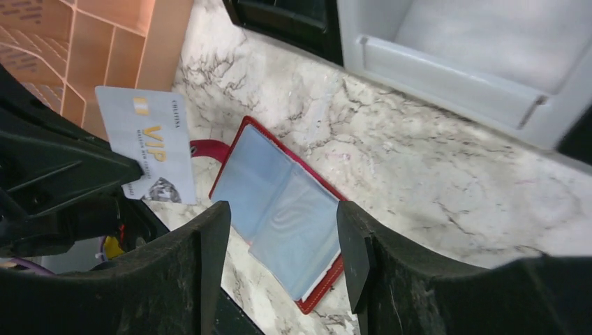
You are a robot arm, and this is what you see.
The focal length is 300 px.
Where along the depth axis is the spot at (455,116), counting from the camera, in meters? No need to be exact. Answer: 0.19 meters, roughly.
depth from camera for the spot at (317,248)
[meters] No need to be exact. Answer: Approximately 0.25 meters.
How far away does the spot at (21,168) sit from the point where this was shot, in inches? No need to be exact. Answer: I'd estimate 8 inches.
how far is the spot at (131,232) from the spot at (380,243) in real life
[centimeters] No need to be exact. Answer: approx 44 centimeters
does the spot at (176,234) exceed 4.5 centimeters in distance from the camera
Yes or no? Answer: Yes
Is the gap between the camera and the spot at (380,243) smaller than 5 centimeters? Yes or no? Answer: No
